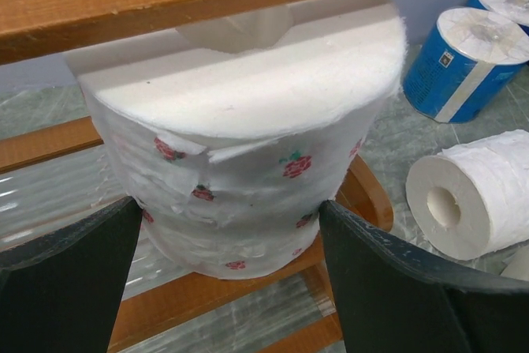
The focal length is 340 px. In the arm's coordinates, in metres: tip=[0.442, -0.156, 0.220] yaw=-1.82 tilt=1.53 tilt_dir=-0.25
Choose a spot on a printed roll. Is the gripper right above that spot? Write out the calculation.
Printed roll: pixel (476, 50)
Spot straight below the gripper: (228, 205)
Gap right in the picture ≈ 0.275 m
Gap up in the picture ≈ 0.262 m
Picture right, in the arm's axes = (cos(yaw), sin(yaw)) = (cos(-1.82), sin(-1.82)) = (-0.247, -0.969)
Picture up, in the arm's axes = (-sin(yaw), cos(yaw)) = (0.969, -0.247)
Move = gap right * picture right + gap up * picture up = 0.275 * (-0.247, -0.969) + 0.262 * (0.969, -0.247) = (0.186, -0.331) m
Goal = tip + move = (0.442, -0.156) + (0.186, -0.331) = (0.628, -0.487) m
Distance to move = sqrt(0.186^2 + (-0.331)^2) = 0.380 m
Lined up (within 0.02 m)? 0.380 >= 0.02, so no
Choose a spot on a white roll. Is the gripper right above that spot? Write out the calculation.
White roll: pixel (493, 190)
Spot straight below the gripper: (228, 205)
Gap right in the picture ≈ 0.225 m
Gap up in the picture ≈ 0.082 m
Picture right, in the arm's axes = (cos(yaw), sin(yaw)) = (cos(-1.82), sin(-1.82)) = (-0.247, -0.969)
Picture up, in the arm's axes = (-sin(yaw), cos(yaw)) = (0.969, -0.247)
Move = gap right * picture right + gap up * picture up = 0.225 * (-0.247, -0.969) + 0.082 * (0.969, -0.247) = (0.024, -0.238) m
Goal = tip + move = (0.442, -0.156) + (0.024, -0.238) = (0.466, -0.394) m
Distance to move = sqrt(0.024^2 + (-0.238)^2) = 0.239 m
Lined up (within 0.02 m)? 0.239 >= 0.02, so no
